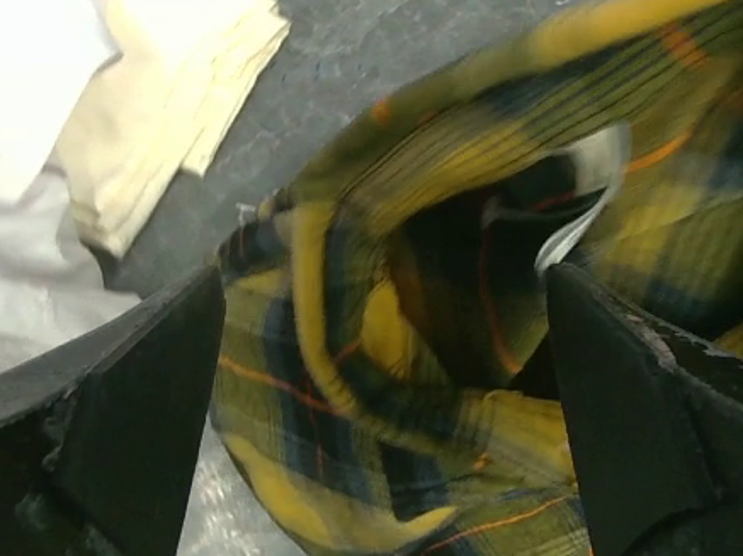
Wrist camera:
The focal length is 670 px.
the plaid cloth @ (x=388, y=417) offset left or right of the gripper - right: 0.1cm
sensor-to-plaid cloth distance - 17.5cm
